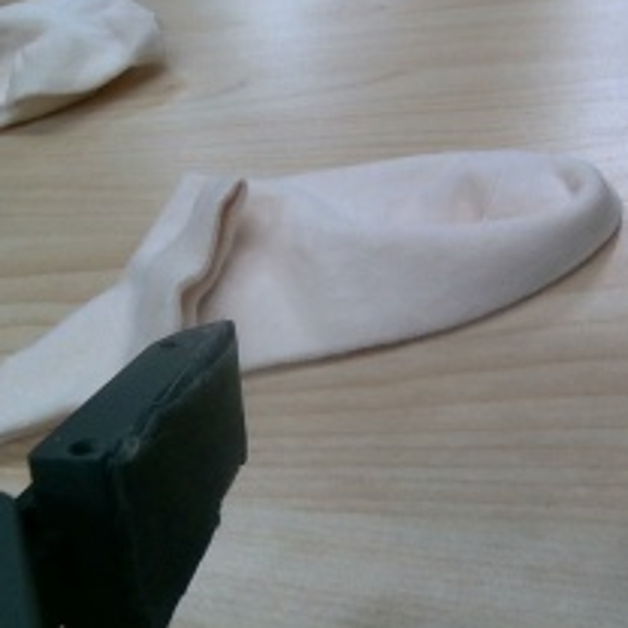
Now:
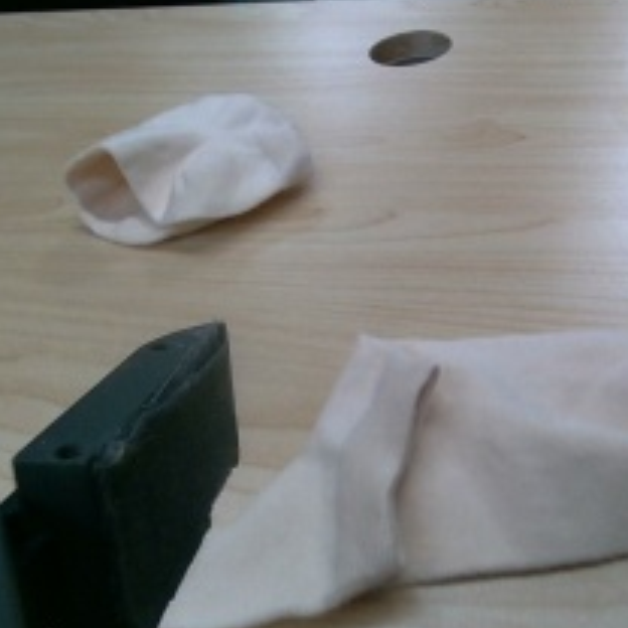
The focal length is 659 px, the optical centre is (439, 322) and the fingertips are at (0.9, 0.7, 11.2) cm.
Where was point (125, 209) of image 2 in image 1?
out of view
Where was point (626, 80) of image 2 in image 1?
out of view
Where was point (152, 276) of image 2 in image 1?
out of view
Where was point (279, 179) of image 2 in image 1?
[127, 56]
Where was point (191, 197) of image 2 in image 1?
[31, 74]
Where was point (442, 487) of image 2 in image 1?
[246, 295]
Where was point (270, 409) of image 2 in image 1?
[96, 254]
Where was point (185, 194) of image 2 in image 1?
[25, 71]
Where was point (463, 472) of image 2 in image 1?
[269, 280]
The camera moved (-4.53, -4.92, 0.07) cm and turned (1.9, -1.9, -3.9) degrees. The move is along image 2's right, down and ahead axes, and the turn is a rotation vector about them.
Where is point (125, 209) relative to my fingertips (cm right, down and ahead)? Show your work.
Same point in image 1: out of view, so can't triangulate
Estimated depth ≈ 28.5 cm
Right of the camera = (x − centre x) × depth / focal length = (125 − 439) × 28.5 / 659 = -13.6 cm
Down from the camera = (y − centre y) × depth / focal length = (209 − 322) × 28.5 / 659 = -4.9 cm
From the fingertips = (right, down, depth) − fingertips = (-13.6, -4.9, 28.5) − (0.9, 0.7, 11.2) = (-14.5, -5.6, 17.3) cm
Between the fingers? no
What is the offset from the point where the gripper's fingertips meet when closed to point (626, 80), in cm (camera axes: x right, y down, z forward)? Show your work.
Same point in image 1: out of view, so can't triangulate
Estimated depth ≈ 32.8 cm
Right of the camera = (x − centre x) × depth / focal length = (626 − 439) × 32.8 / 659 = 9.3 cm
Down from the camera = (y − centre y) × depth / focal length = (80 − 322) × 32.8 / 659 = -12.0 cm
From the fingertips = (right, down, depth) − fingertips = (9.3, -12.0, 32.8) − (0.9, 0.7, 11.2) = (8.4, -12.7, 21.6) cm
Between the fingers? no
